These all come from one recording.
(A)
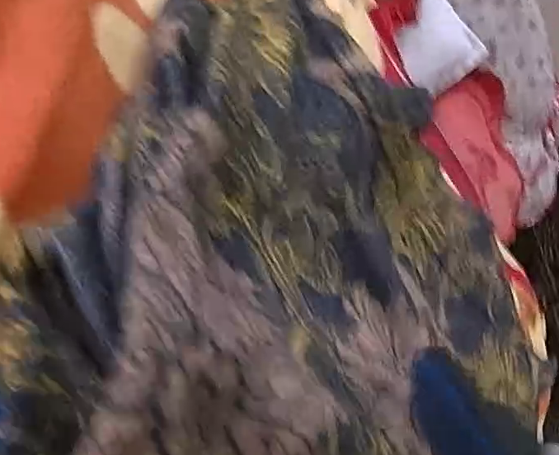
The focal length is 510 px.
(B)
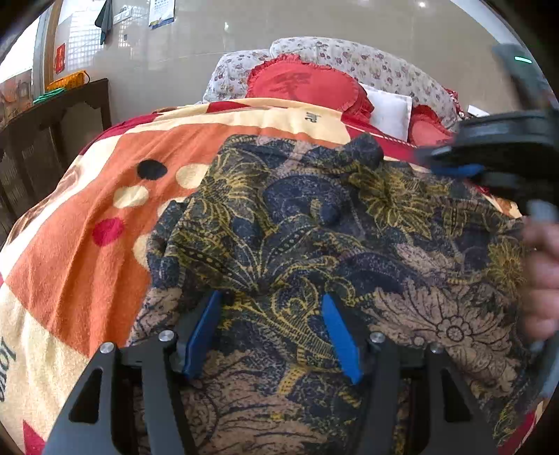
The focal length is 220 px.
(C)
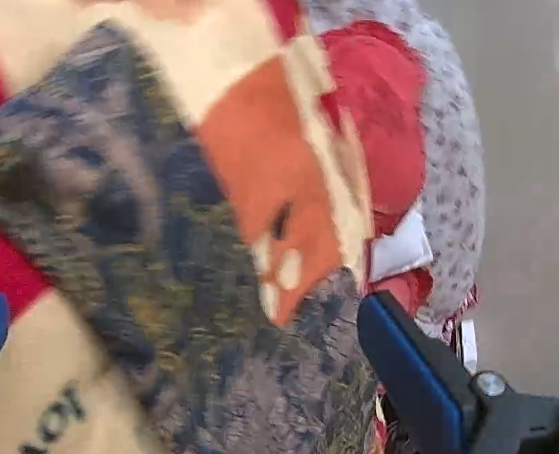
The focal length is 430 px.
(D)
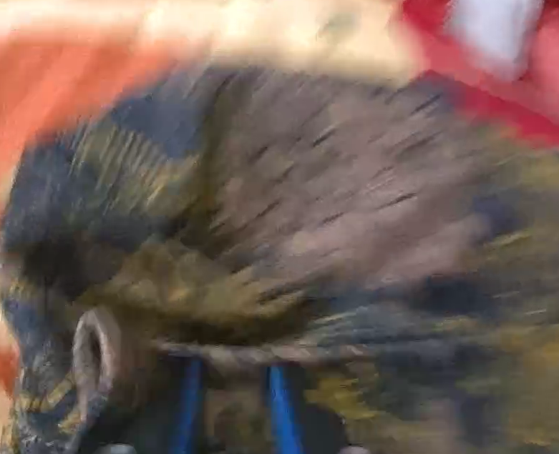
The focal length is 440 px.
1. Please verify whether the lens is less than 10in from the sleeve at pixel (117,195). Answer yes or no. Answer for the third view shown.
yes
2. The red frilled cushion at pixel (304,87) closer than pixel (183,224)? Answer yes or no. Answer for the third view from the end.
no
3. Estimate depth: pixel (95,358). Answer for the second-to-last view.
5.6in
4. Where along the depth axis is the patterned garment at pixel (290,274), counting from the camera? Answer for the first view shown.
7.7in
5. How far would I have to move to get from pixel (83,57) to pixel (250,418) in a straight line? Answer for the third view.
9.1in
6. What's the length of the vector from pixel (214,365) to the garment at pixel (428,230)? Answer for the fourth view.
3.5in
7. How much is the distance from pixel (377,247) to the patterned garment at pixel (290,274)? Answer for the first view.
2.7in
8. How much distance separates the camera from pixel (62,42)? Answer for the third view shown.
5.6in
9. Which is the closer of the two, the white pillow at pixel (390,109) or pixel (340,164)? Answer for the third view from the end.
pixel (340,164)
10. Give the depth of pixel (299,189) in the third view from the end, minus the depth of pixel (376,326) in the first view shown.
-2.9in
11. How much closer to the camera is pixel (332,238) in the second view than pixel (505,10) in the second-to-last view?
34.2in
